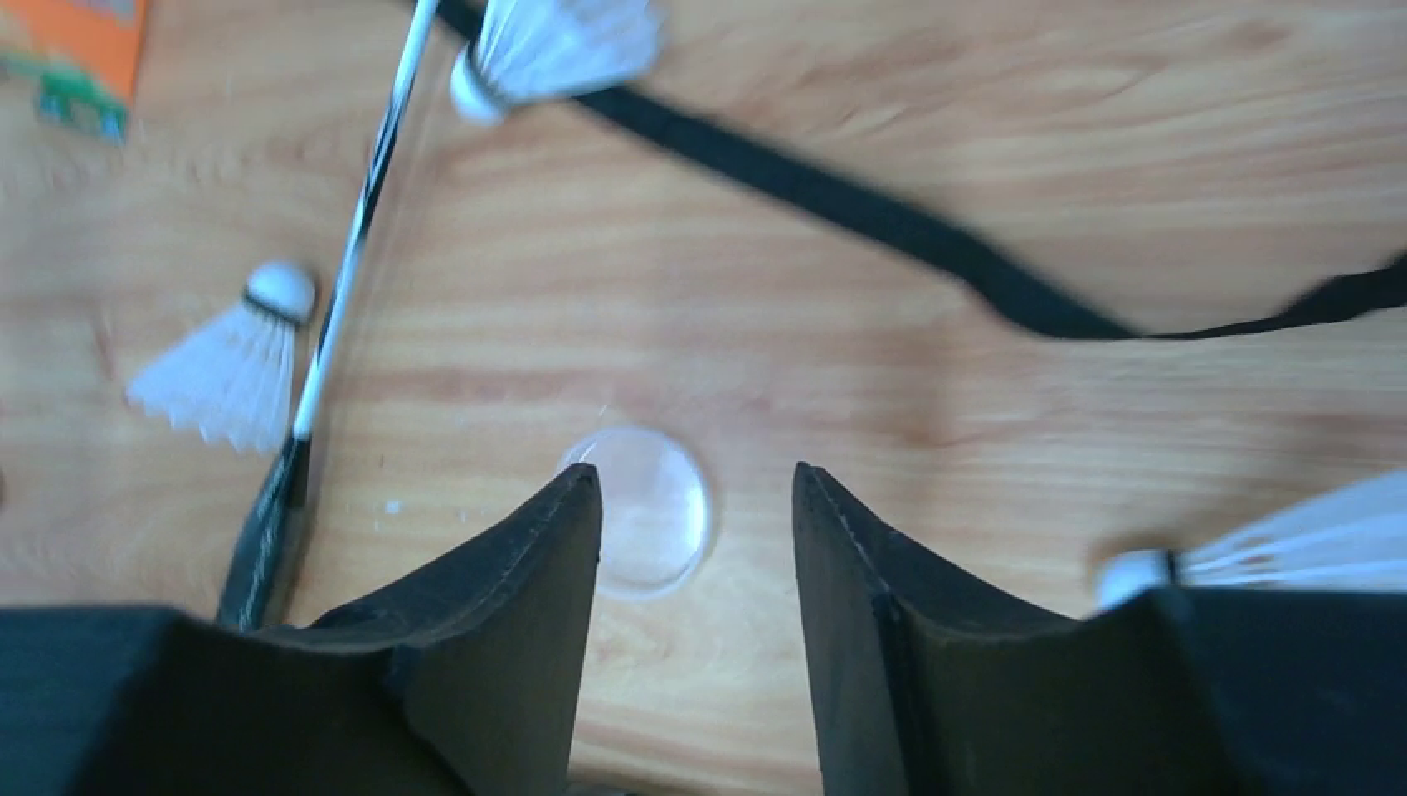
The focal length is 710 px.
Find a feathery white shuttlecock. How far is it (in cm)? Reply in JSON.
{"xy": [218, 382], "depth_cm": 29.3}
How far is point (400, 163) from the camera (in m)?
0.308
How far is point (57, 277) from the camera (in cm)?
39.4
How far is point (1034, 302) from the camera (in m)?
0.223
